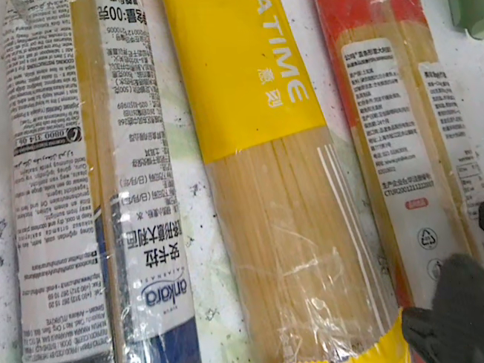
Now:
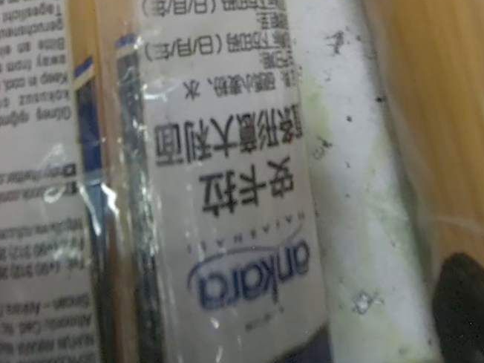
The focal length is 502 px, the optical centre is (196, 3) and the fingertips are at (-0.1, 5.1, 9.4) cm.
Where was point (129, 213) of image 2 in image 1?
[119, 268]
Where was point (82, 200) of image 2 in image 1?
[99, 265]
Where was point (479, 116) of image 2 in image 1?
[251, 221]
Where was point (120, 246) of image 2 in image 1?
[115, 282]
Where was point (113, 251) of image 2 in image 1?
[112, 285]
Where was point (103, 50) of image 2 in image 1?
[105, 202]
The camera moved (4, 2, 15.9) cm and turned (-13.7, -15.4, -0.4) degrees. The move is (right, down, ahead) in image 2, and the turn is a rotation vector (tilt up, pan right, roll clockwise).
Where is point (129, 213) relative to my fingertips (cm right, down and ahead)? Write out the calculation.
Match in image 1: (119, 268)
Lens distortion: small
Corrected for the turn = (119, 268) rotated by (13.7, 15.4, 0.4) degrees = (255, 128)
Disparity in x = 255 - 129 = 126 px
Pixels from centre = 255 - 196 = 59 px
Depth = (focal length * move right - pixels from centre * move ahead) / disparity = (502 * 4 - 59 * 15.9) / 126 = (2008 - 938.1) / 126 = 1069.9 / 126 = 8.5 cm
Right of the camera ≈ -1.1 cm
Down from the camera ≈ 3.3 cm
Offset = (right, down, depth) - fingertips = (-1.1, 3.3, 8.5) - (-0.1, 5.1, 9.4) = (-1.0, -1.8, -0.9) cm
Would closing now pinch that exact spot? no
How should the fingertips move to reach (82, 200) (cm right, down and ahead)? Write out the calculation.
Match in image 1: (99, 265)
Lens distortion: small
Corrected for the turn = (99, 265) rotated by (13.7, 15.4, 0.4) degrees = (237, 124)
Disparity in x = 237 - 82 = 155 px
Pixels from centre = 237 - 196 = 41 px
Depth = (focal length * move right - pixels from centre * move ahead) / disparity = (502 * 4 - 41 * 15.9) / 155 = (2008 - 651.9) / 155 = 1356.1 / 155 = 8.7 cm
Right of the camera ≈ -2.0 cm
Down from the camera ≈ 3.2 cm
Offset = (right, down, depth) - fingertips = (-2.0, 3.2, 8.7) - (-0.1, 5.1, 9.4) = (-1.9, -1.9, -0.7) cm
Would closing now pinch that exact spot? no
